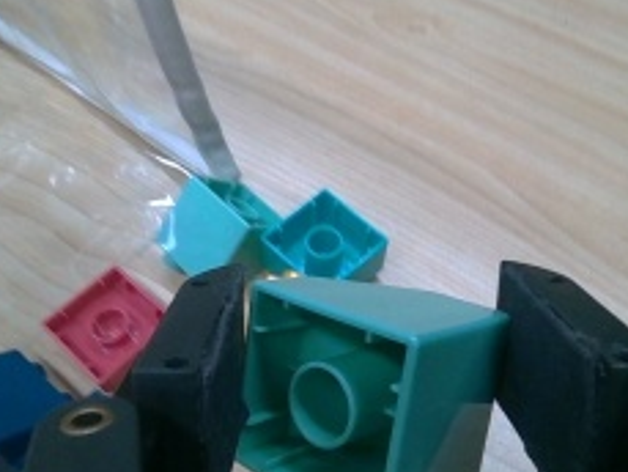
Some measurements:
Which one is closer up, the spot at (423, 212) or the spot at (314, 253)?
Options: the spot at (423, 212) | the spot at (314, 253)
the spot at (314, 253)
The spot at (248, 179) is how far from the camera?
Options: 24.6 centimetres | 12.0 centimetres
24.6 centimetres
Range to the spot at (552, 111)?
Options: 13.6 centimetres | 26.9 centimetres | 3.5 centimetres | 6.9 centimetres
26.9 centimetres
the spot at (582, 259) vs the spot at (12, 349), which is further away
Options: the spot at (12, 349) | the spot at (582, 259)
the spot at (582, 259)
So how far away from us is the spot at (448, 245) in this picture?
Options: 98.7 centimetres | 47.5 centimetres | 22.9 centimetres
22.9 centimetres
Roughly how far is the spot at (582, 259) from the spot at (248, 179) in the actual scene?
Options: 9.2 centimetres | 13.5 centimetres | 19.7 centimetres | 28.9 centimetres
13.5 centimetres
